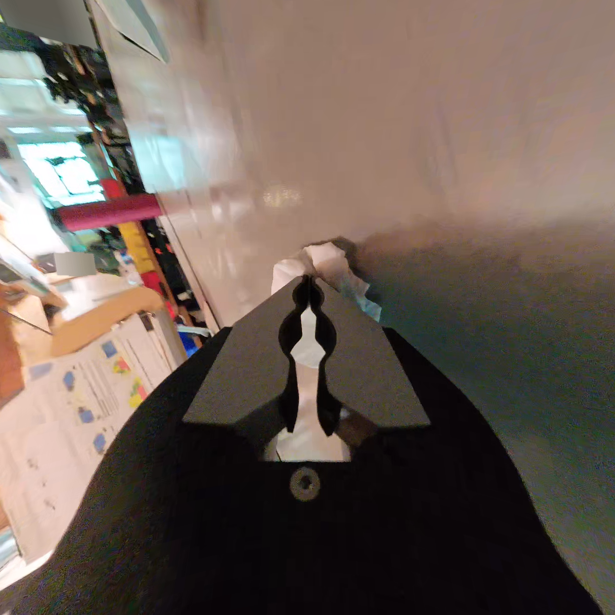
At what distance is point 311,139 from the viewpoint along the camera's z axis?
11.9 cm

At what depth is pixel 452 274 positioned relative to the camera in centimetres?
8.5

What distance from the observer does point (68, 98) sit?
2.289 m

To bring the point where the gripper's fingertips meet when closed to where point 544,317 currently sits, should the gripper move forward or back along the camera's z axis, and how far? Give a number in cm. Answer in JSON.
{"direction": "back", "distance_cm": 8.4}

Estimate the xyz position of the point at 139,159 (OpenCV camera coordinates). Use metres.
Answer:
(-0.437, -0.386, 0.673)

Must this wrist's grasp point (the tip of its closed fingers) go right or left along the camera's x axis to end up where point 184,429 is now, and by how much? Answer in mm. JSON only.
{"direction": "left", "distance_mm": 30}

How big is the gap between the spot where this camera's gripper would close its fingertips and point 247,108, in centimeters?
11.1

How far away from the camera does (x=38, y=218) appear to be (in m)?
4.528

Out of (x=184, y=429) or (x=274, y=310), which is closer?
(x=184, y=429)

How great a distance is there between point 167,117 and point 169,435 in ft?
1.246

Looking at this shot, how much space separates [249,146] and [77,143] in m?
6.757

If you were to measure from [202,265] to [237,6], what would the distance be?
370mm

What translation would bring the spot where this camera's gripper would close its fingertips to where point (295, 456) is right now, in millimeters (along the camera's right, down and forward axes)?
(-17, 229, 219)

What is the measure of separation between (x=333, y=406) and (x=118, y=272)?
5.715 m

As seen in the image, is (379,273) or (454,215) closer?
(454,215)

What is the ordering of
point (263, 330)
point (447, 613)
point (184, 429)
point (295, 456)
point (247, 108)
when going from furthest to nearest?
point (295, 456) → point (247, 108) → point (263, 330) → point (184, 429) → point (447, 613)

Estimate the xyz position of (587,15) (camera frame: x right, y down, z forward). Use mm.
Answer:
(51, -53, 47)

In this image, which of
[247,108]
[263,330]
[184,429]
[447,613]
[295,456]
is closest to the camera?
[447,613]

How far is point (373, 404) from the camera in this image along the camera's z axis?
0.070 meters

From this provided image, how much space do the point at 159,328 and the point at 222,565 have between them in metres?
0.501

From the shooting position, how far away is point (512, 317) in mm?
75

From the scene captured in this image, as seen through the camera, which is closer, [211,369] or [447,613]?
[447,613]

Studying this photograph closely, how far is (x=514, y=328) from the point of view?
0.075 m

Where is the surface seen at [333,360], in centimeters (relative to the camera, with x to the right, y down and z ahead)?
(0.8, 1.7, 8.3)

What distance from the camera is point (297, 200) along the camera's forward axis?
0.146 m

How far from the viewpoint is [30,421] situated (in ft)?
1.610

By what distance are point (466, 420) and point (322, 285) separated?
0.077m
